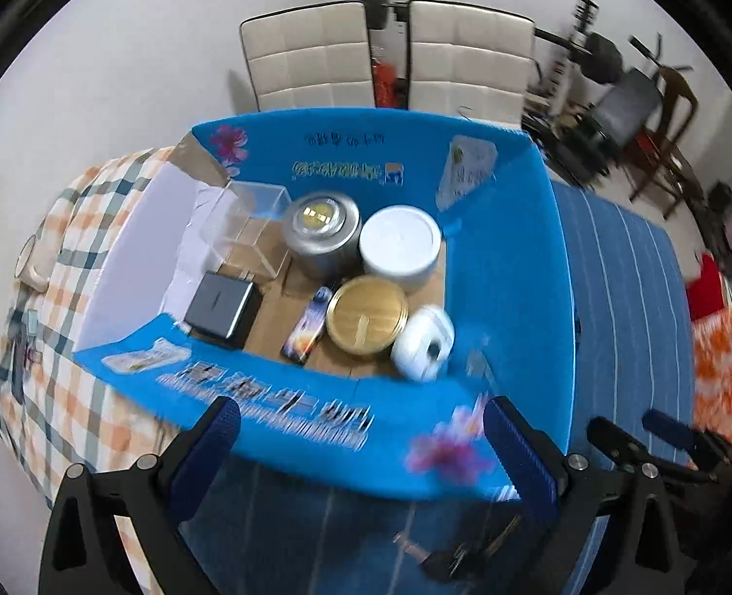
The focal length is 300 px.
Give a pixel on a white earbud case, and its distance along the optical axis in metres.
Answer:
[424, 343], 0.212 metres

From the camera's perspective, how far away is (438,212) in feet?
0.870

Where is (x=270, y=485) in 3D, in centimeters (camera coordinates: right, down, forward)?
(-7.9, 15.6, 20.3)

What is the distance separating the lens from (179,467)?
0.196 feet

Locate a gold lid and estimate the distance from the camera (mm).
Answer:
(366, 315), 226 mm

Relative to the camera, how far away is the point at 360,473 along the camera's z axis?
0.117 metres

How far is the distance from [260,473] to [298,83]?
1.010 meters

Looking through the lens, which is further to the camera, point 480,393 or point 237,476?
point 237,476

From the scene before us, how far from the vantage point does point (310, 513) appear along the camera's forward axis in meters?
0.193

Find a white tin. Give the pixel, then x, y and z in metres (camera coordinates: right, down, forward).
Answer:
[400, 245], at (0.027, -0.041, 0.234)

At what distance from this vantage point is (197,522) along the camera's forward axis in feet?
0.609

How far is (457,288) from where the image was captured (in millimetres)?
244

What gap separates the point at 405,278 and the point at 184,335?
214 millimetres

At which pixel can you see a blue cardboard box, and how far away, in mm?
[504, 282], 192 mm

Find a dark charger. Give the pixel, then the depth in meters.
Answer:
[222, 304], 0.233 meters

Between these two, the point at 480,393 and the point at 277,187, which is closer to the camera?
the point at 480,393

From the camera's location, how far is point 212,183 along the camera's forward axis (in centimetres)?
27.1

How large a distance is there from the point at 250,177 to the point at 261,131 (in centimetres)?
5.5

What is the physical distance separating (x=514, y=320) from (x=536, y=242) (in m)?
0.054

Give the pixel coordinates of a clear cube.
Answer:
(246, 224)

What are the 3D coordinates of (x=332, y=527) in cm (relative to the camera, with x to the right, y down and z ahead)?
(-2.6, 18.4, 18.7)

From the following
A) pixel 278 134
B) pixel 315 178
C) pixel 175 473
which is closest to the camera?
pixel 175 473

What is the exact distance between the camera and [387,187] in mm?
259
